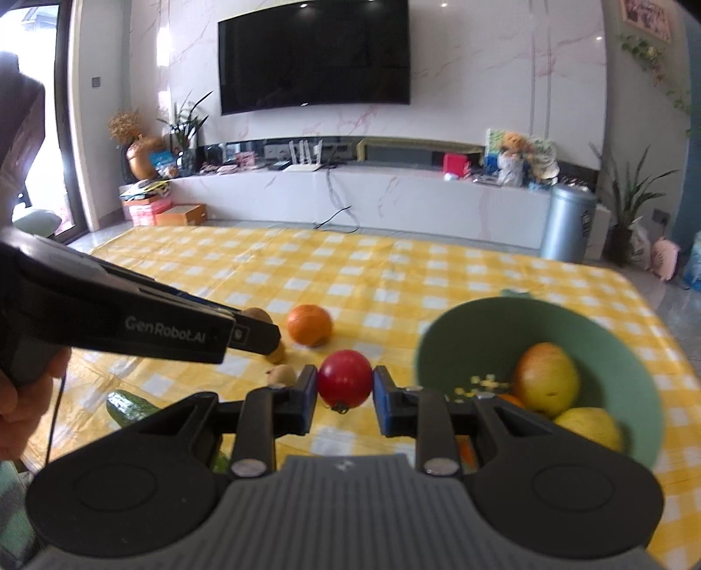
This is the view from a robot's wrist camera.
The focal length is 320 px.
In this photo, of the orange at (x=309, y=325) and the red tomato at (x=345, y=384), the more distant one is the orange.
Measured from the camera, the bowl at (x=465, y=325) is 26 cm away.
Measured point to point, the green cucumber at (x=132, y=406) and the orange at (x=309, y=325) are 19 cm apart.
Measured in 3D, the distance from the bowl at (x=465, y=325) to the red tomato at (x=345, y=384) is 16 cm.
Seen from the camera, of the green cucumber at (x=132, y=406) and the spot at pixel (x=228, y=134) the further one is the spot at pixel (x=228, y=134).
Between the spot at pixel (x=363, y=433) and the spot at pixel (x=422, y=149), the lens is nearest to the spot at pixel (x=363, y=433).
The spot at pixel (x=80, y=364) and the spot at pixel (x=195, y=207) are 194 cm apart.
